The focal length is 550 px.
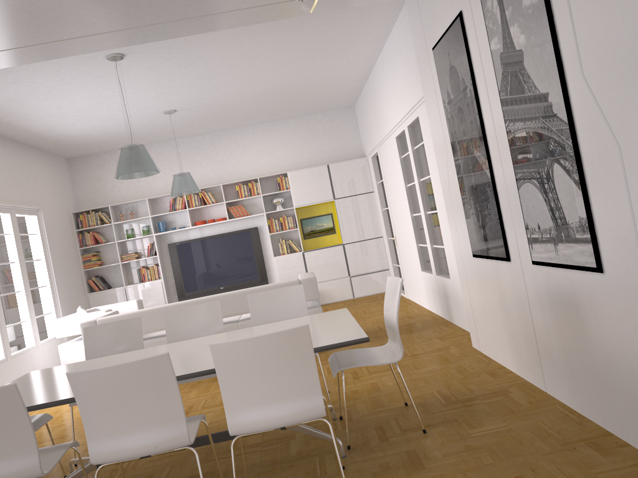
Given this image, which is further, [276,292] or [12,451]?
[276,292]

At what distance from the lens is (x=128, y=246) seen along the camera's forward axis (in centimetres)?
1007

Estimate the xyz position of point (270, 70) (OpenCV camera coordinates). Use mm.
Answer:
(-635, -2039, 7177)

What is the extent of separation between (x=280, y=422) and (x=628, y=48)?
221cm

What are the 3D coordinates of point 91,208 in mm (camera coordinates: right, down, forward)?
(-4179, -342, 10136)

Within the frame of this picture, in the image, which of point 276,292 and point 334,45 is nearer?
point 276,292

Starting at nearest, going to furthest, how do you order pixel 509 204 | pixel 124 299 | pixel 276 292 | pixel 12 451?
pixel 12 451 → pixel 509 204 → pixel 276 292 → pixel 124 299

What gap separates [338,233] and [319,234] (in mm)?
348

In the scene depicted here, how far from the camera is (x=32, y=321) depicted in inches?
301

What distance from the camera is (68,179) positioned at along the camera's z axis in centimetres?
991

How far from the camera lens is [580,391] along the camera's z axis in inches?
125

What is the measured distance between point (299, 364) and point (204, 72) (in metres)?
5.01

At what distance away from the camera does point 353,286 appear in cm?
996

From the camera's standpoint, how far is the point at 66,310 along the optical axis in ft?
28.9

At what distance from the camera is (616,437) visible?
9.38 ft

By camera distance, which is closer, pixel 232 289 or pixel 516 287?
pixel 516 287

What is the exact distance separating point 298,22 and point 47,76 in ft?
8.94

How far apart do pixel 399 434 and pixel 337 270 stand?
21.4 ft

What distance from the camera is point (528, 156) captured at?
10.5 ft

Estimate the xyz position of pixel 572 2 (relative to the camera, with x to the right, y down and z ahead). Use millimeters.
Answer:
(1155, -1023, 2513)

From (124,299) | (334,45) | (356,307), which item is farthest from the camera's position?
(124,299)

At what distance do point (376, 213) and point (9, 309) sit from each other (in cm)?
593

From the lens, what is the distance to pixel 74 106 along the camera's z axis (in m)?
7.07
